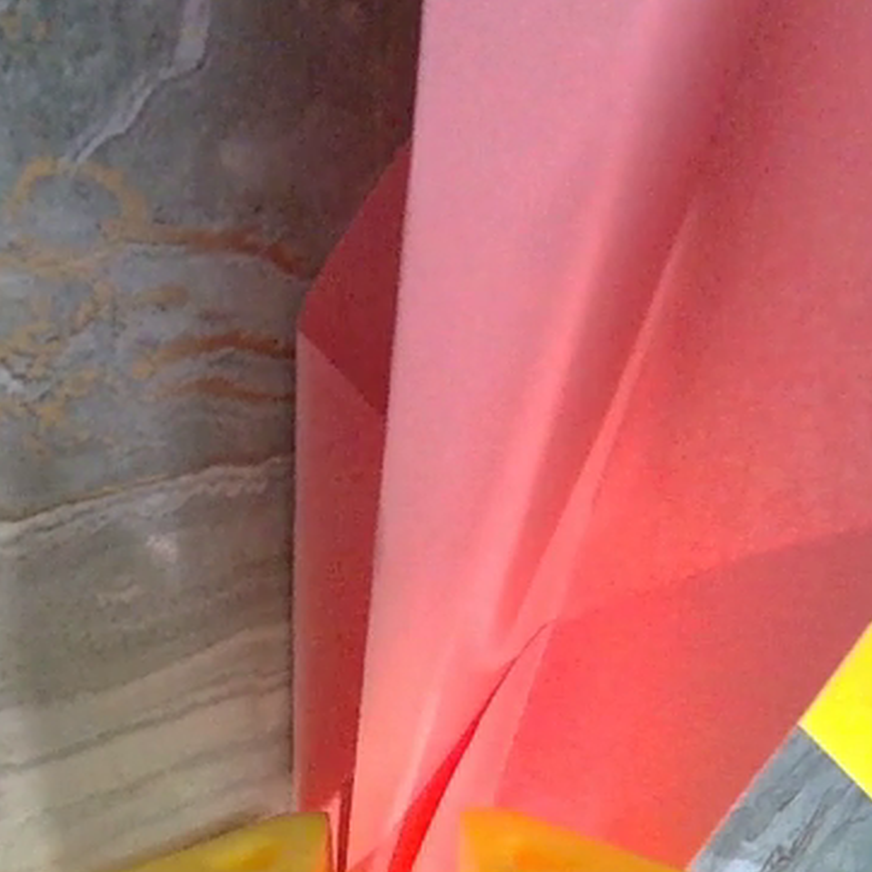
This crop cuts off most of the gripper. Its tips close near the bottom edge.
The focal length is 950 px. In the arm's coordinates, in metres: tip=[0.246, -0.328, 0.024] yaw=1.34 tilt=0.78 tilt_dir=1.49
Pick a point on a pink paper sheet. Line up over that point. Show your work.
Pink paper sheet: at (654, 360)
Spot straight below the gripper: (375, 851)
Error right in the image ≈ 0.039 m
Error up in the image ≈ 0.045 m
Image right, in the arm's axes = (cos(yaw), sin(yaw)) = (cos(1.34), sin(1.34)) = (0.229, 0.973)
Image up, in the arm's axes = (-sin(yaw), cos(yaw)) = (-0.973, 0.229)
Move = error right × image right + error up × image up = 0.039 × (0.229, 0.973) + 0.045 × (-0.973, 0.229) = (-0.035, 0.048) m
New position = tip + move = (0.246, -0.328) + (-0.035, 0.048) = (0.211, -0.280) m
Length of the move = √((-0.035)² + 0.048²) = 0.059 m
Lined up before the move (within 0.02 m)? 0.059 ≥ 0.02, so no
